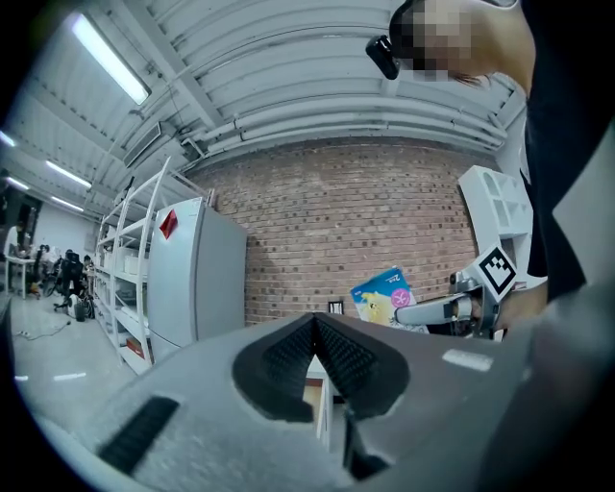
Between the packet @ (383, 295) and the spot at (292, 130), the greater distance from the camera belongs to the spot at (292, 130).
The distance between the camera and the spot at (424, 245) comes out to one hundred two centimetres.
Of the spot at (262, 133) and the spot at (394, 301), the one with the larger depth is the spot at (262, 133).
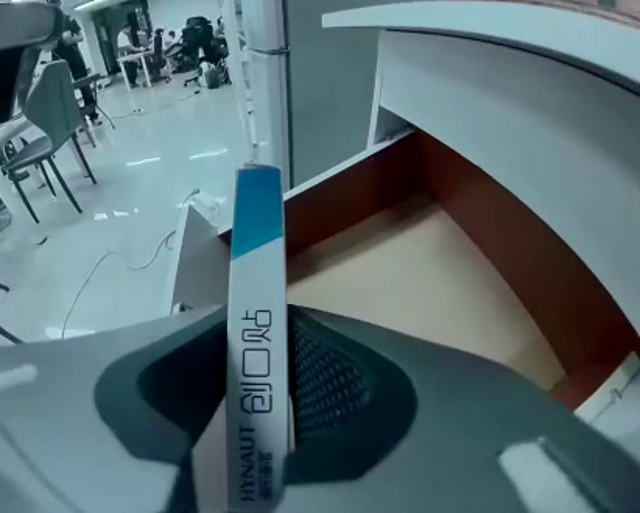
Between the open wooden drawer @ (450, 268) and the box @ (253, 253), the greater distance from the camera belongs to the open wooden drawer.
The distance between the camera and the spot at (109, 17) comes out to one hundred sixty-nine centimetres.
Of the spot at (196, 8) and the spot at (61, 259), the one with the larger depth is the spot at (196, 8).
